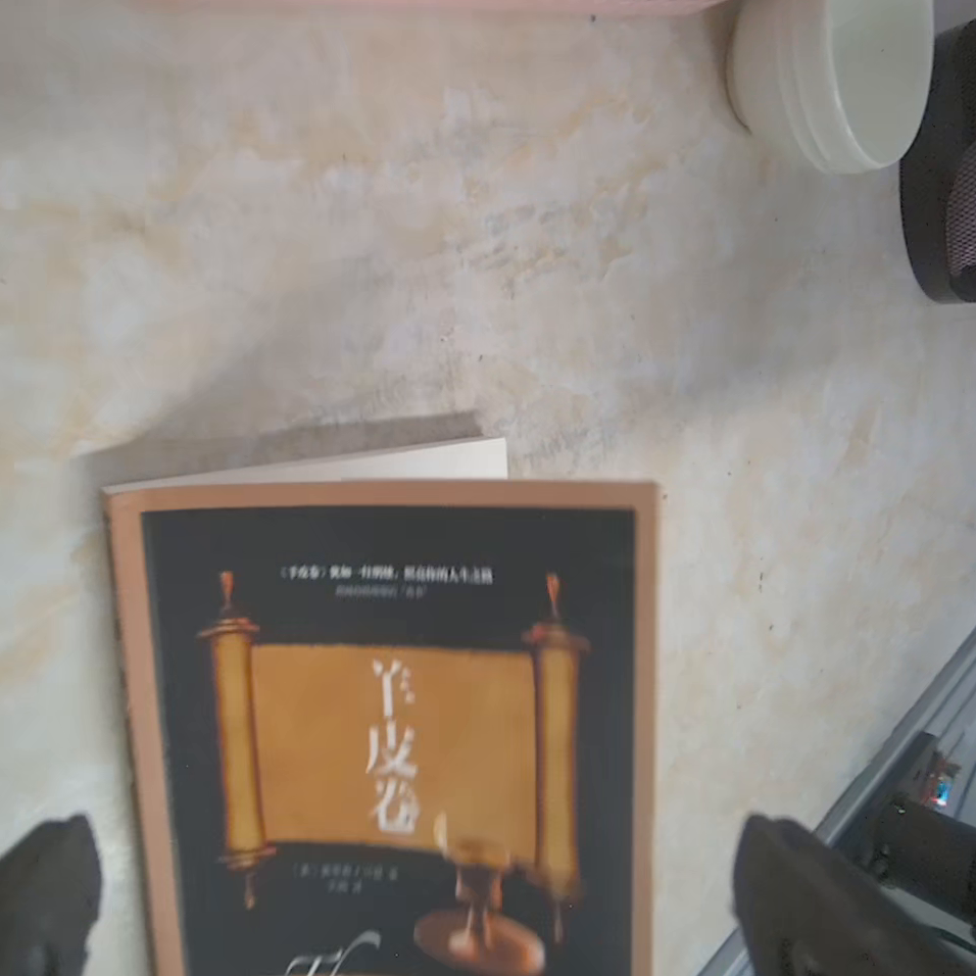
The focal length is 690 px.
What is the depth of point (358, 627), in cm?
18.7
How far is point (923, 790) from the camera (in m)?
0.536
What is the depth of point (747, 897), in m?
0.089
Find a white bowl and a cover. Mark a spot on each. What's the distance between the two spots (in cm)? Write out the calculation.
White bowl: at (785, 92), depth ≈ 30.3 cm
Cover: at (390, 645), depth ≈ 18.7 cm
Offset in the image plane ≈ 26.3 cm
Depth offset = 30.3 − 18.7 = 11.6 cm
Total distance = √(offset in the image plane² + depth offset²) = √(26.3² + 11.6²) = 28.7 cm
